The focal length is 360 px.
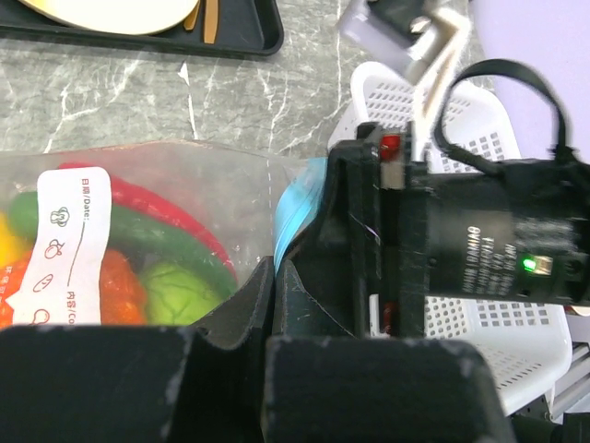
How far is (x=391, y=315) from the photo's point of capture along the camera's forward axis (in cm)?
15.6

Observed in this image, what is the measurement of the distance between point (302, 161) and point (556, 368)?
36.2cm

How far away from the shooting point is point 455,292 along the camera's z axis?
0.149 metres

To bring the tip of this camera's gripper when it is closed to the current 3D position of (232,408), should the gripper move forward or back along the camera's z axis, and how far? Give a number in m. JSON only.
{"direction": "back", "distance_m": 0.093}

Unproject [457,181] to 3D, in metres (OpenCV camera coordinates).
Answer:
(0.069, -0.018, 0.151)

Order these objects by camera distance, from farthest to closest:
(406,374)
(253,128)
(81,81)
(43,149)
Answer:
(253,128), (81,81), (43,149), (406,374)

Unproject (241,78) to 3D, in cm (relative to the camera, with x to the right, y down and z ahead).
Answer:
(-5.8, -16.0, 39.8)

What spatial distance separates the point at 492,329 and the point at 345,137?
0.321m

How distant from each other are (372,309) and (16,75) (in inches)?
13.08

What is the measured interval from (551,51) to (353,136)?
539mm

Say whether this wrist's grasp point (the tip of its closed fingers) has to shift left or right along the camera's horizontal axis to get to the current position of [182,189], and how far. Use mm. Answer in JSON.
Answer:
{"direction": "left", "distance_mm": 97}

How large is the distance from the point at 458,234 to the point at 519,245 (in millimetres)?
22

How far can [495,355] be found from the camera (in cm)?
42.7

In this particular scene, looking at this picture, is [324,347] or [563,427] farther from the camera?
[563,427]

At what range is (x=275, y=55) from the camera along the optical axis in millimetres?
430

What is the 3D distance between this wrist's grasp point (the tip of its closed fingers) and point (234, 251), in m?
0.205

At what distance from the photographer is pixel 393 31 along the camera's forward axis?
13.3 centimetres

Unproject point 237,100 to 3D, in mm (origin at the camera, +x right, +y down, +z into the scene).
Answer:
(-61, -134, 390)

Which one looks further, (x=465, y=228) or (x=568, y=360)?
(x=568, y=360)

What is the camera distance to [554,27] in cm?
63.5

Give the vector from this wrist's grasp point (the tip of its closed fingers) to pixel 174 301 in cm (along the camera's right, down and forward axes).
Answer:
(-7.1, 3.2, 8.2)

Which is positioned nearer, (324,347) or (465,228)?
(324,347)

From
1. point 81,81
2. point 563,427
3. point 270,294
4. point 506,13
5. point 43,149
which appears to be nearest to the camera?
point 270,294

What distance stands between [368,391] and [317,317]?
0.187 ft

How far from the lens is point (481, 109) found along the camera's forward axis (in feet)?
1.515

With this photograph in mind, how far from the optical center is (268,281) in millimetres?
114

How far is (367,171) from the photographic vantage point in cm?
13.0
